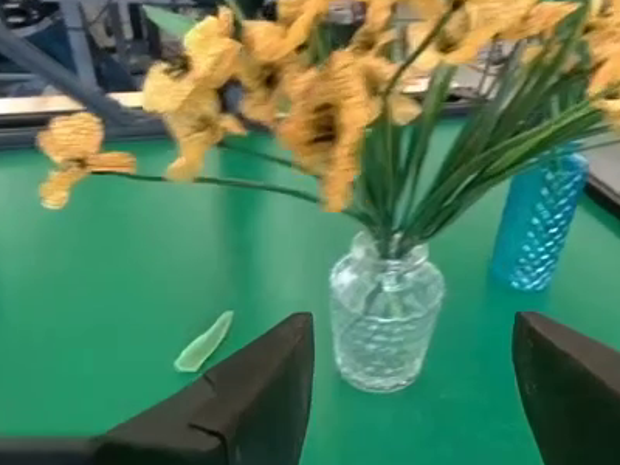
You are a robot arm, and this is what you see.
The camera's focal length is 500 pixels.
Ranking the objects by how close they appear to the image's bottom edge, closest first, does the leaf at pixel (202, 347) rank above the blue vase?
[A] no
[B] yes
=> B
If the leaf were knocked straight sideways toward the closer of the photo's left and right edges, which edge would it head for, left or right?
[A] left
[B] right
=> A
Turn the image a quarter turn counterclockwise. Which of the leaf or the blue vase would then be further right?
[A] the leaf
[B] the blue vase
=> A
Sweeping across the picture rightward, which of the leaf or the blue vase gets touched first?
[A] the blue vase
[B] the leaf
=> B
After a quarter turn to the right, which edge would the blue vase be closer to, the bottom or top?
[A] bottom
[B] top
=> A
